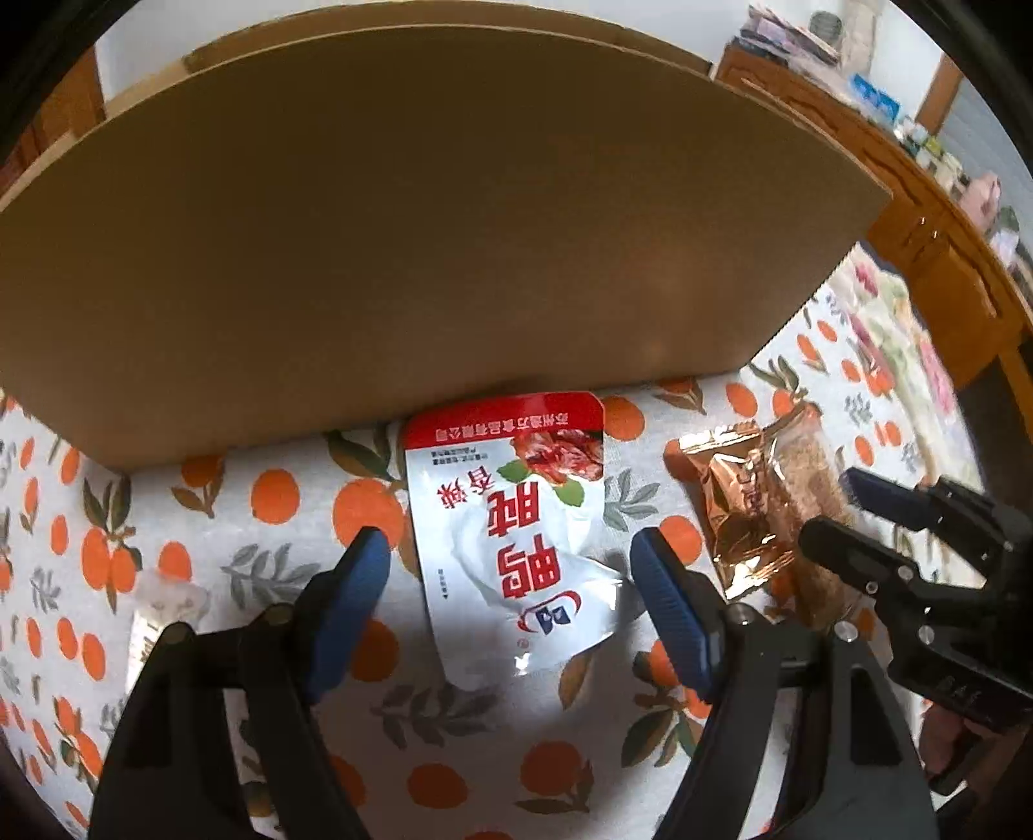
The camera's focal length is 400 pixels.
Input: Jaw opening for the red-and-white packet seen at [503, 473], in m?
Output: ~0.057 m
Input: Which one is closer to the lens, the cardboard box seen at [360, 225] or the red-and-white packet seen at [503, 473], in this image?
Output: The cardboard box
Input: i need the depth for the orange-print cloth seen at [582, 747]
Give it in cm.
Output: ~9.8 cm
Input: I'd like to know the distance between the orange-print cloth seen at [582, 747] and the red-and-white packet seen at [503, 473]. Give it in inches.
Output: ~3.9 in
